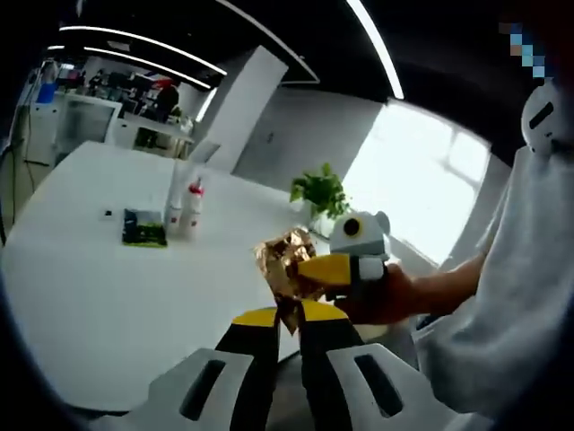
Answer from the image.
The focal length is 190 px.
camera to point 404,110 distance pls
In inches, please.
83.7 in
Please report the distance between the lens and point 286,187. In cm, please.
315.1 cm
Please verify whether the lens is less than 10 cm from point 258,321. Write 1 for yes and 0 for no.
1
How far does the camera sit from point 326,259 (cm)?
13.4 cm
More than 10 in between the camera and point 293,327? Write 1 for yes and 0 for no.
0
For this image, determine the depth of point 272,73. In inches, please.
98.2 in
